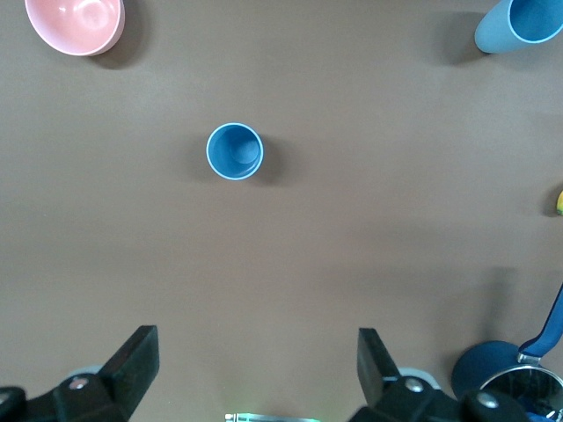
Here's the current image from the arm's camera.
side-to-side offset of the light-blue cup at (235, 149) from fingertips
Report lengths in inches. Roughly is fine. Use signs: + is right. -3
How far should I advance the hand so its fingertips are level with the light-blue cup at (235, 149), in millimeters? 424
